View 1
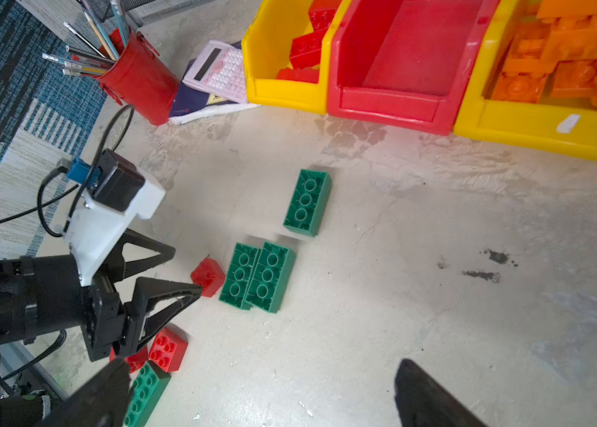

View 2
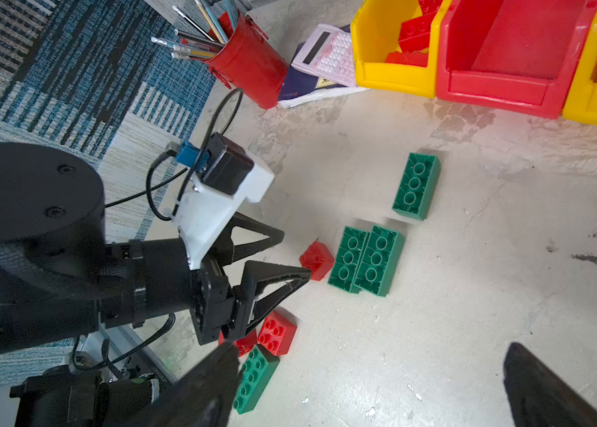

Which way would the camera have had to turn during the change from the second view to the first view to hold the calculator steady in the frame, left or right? Left.
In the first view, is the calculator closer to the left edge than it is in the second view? Yes.
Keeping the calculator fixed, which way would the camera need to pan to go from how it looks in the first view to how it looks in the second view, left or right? Left.
